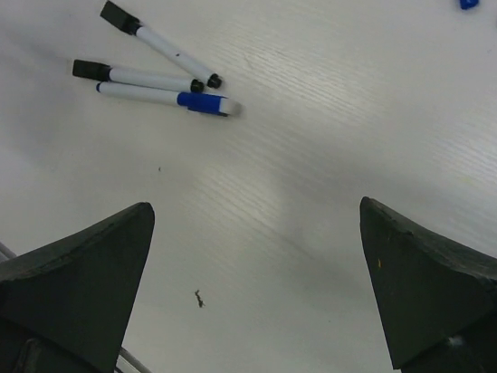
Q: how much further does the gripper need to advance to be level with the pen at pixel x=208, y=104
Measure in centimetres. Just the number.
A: 8.8
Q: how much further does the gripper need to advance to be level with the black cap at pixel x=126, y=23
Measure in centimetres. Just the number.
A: 14.8
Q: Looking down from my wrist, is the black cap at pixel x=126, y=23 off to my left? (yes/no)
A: yes
